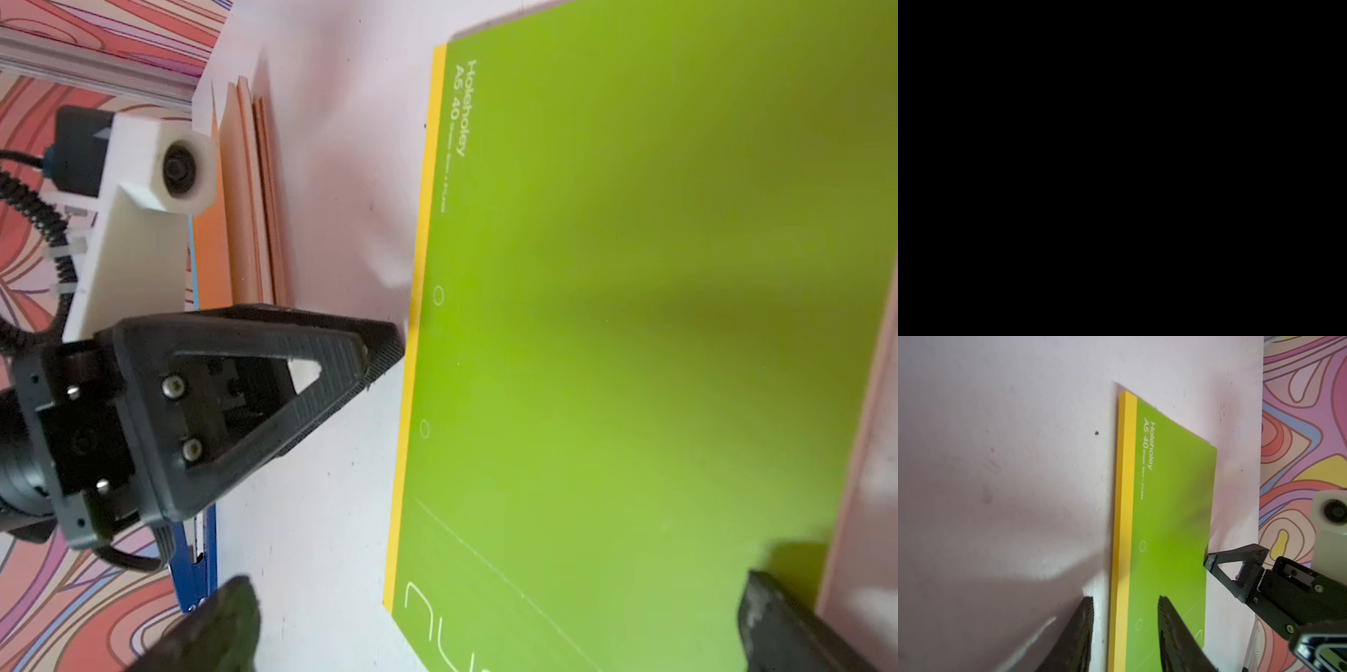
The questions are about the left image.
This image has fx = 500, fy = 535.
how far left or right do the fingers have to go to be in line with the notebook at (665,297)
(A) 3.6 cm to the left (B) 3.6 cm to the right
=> (B) 3.6 cm to the right
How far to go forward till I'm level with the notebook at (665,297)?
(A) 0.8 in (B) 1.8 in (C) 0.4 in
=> (B) 1.8 in
